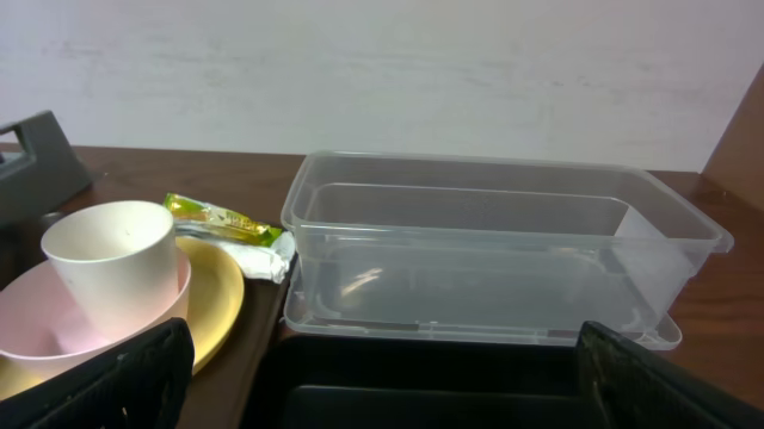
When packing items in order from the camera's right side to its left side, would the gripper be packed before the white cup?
Yes
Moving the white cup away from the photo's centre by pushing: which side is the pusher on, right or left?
Right
